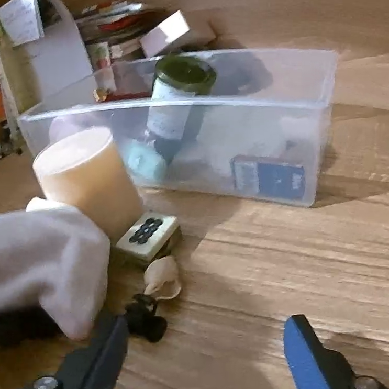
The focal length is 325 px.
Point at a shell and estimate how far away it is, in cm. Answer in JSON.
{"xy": [164, 279], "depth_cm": 16.1}
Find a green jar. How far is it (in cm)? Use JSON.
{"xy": [179, 103], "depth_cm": 18.1}
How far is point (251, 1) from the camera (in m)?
0.33
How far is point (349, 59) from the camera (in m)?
0.33
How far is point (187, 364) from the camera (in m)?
0.14
